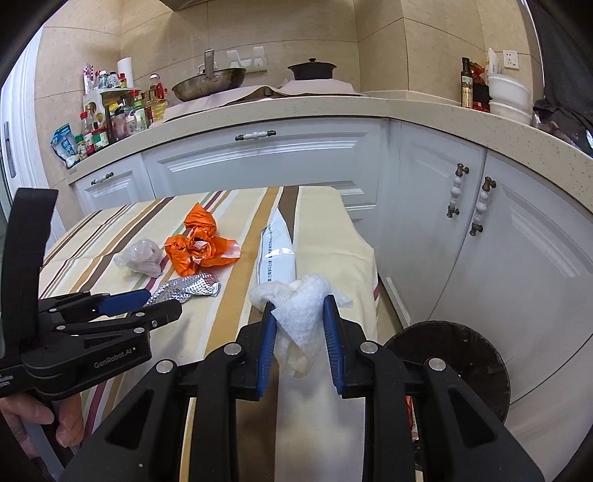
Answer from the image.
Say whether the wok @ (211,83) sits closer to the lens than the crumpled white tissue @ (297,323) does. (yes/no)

No.

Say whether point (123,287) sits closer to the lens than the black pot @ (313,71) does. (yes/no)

Yes.

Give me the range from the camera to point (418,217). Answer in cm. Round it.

55 cm.

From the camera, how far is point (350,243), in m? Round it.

0.26 m.

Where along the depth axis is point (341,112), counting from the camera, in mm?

552 mm.

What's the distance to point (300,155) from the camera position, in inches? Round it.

25 in.

